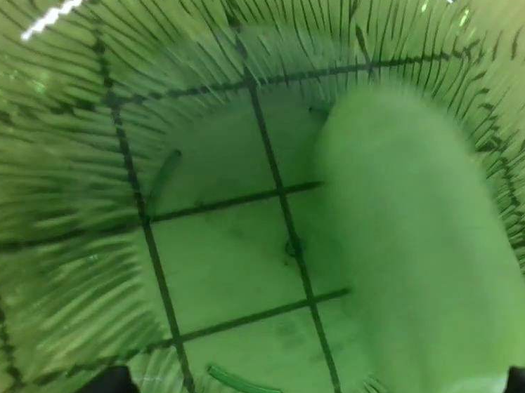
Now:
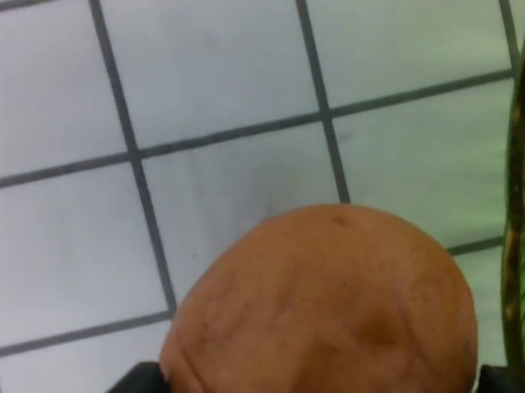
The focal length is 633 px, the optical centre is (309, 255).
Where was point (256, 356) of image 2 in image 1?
out of view
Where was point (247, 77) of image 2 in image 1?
out of view
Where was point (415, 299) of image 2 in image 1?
out of view
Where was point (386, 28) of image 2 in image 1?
out of view
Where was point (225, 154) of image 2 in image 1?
out of view
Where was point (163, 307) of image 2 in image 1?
out of view
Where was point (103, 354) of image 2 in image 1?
out of view
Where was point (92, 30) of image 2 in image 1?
out of view
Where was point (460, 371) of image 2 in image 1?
moved
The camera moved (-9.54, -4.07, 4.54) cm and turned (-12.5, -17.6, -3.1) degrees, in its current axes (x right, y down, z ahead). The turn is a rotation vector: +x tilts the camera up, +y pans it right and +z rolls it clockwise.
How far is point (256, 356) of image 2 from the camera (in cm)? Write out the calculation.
In image 1: out of view, so can't triangulate
Depth by eye ≈ 10.5 cm
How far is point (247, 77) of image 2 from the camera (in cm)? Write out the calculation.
In image 1: out of view, so can't triangulate
Depth by eye ≈ 15.2 cm
